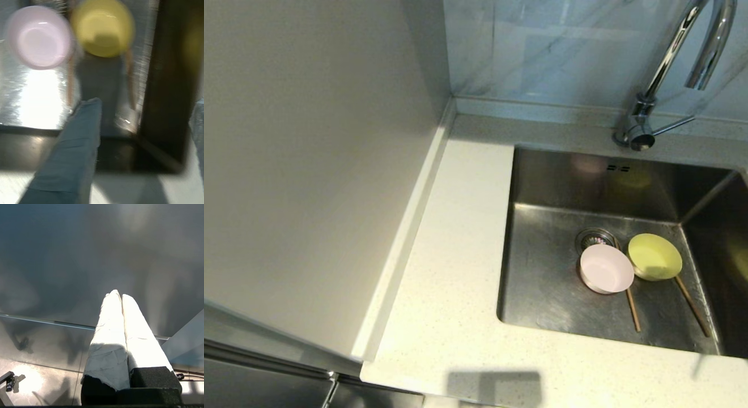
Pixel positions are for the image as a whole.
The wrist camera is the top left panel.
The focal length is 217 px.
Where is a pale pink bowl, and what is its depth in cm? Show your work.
Location: (40, 37)
Endpoints: (9, 47), (69, 28)
Span in the image = sqrt((69 - 9)^2 + (47 - 28)^2) = 63 px
True span ≈ 13.1 cm
Distance = focal length * true span / span in the image = 217 * 13.1 / 63 = 45.1 cm
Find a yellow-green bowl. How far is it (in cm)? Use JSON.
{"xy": [102, 28], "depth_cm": 47.0}
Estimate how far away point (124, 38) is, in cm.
47.6
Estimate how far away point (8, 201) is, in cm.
27.7
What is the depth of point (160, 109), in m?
0.445
